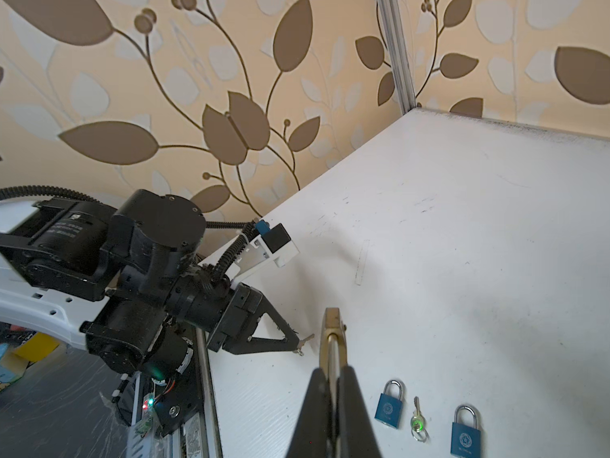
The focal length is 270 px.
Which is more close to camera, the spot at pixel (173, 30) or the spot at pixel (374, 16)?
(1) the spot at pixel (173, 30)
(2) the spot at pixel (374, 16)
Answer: 1
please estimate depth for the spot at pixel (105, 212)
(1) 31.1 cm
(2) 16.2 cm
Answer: 1
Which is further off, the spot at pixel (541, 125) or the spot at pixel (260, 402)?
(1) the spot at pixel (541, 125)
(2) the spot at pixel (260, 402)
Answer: 1
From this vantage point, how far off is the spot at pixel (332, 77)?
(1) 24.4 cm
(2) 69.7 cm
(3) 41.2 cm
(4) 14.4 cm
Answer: 2
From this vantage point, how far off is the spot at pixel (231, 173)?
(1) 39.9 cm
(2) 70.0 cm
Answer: 2
